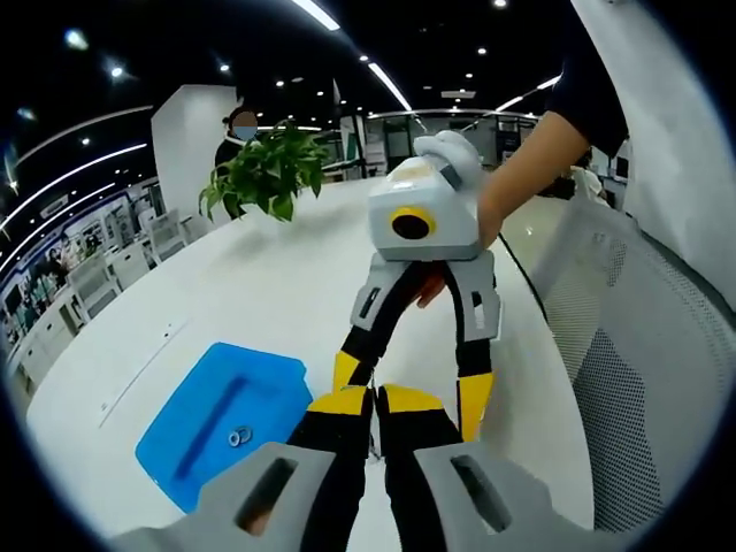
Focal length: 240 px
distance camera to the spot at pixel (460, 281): 16.0 centimetres.
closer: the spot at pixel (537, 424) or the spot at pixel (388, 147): The spot at pixel (537, 424).
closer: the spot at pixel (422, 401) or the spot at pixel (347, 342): The spot at pixel (422, 401).
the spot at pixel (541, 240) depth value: 251.8 centimetres.
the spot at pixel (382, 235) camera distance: 16.0 centimetres.
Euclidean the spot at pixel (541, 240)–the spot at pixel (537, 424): 314.8 centimetres.
